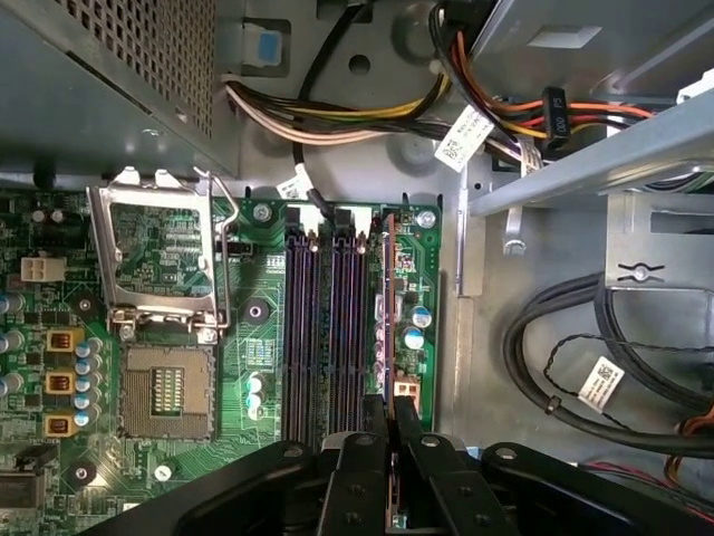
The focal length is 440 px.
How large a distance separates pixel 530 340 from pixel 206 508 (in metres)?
0.173

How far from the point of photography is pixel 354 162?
20.5 cm

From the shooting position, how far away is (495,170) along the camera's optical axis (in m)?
0.201

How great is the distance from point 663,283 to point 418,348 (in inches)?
3.80

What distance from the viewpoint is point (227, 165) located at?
18.2 centimetres

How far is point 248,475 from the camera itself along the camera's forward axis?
0.095 m

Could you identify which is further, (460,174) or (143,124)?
(460,174)

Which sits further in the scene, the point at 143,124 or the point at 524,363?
the point at 524,363

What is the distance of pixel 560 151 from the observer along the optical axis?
0.579 ft

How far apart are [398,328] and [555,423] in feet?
0.312

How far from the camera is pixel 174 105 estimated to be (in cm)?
12.6

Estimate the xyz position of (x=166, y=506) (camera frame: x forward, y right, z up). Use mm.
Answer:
(83, -36, -44)

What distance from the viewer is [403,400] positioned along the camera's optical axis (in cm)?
15.5

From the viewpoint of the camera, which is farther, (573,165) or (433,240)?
(433,240)

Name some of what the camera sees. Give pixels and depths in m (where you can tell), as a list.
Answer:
- thin ram [386, 325]
- green motherboard [262, 346]: 0.196 m

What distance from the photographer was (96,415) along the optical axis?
19.3cm

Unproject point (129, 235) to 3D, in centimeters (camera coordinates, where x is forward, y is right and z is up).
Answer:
(19.2, -10.0, 1.7)

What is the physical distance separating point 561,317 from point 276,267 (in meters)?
0.139
